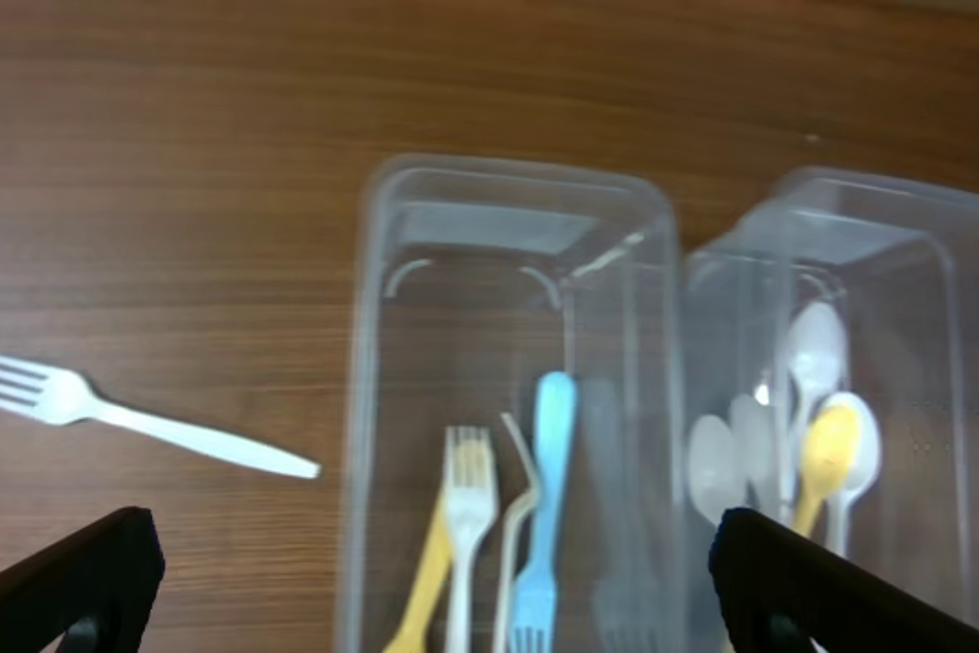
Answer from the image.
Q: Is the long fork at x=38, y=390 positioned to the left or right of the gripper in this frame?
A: Left
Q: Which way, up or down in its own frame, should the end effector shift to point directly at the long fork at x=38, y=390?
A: Down
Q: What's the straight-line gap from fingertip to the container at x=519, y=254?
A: Approximately 268 millimetres
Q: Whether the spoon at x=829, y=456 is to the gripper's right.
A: Yes
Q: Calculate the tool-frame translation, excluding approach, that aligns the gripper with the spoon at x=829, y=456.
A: Right: 222 millimetres and down: 141 millimetres
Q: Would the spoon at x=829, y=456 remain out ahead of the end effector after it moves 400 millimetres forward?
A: No
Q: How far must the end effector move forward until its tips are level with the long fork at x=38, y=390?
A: Approximately 180 millimetres
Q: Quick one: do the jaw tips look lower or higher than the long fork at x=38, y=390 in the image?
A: Lower
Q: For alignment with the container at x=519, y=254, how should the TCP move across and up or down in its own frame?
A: Right: 46 millimetres and down: 42 millimetres
